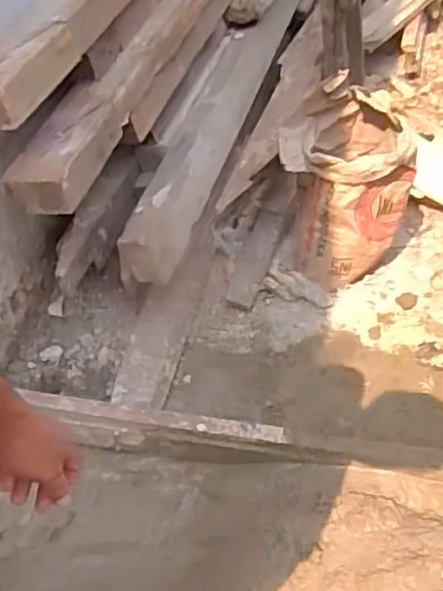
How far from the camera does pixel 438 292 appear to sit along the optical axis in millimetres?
1903

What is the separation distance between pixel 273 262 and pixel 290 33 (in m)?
1.124

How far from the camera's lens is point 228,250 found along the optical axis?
1984 mm

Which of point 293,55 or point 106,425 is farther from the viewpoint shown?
point 293,55

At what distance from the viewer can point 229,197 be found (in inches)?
67.06

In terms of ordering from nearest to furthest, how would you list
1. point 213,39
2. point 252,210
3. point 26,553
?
point 26,553 → point 252,210 → point 213,39

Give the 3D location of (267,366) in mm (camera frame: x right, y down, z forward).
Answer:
(123, 189, 1705)

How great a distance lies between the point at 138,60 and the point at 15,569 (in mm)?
1220

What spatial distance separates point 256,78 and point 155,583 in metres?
1.710

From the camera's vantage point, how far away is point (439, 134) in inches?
96.37

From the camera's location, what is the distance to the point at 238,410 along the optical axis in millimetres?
1617

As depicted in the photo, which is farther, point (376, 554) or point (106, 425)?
point (106, 425)

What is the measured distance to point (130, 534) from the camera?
1.408m

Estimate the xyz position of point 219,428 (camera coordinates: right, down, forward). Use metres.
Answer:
(-0.004, 0.295, 1.428)

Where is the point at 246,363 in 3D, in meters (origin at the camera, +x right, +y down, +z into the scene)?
(0.068, 0.180, 1.717)

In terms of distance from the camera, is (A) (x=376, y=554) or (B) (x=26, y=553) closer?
(A) (x=376, y=554)

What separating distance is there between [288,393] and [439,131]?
1.369 m

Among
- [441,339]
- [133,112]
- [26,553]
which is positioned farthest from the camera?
[441,339]

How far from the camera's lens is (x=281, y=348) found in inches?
68.07

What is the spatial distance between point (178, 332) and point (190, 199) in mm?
348

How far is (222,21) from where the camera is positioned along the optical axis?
2244 millimetres

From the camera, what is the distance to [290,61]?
240.5 centimetres

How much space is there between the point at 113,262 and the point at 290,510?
872 mm
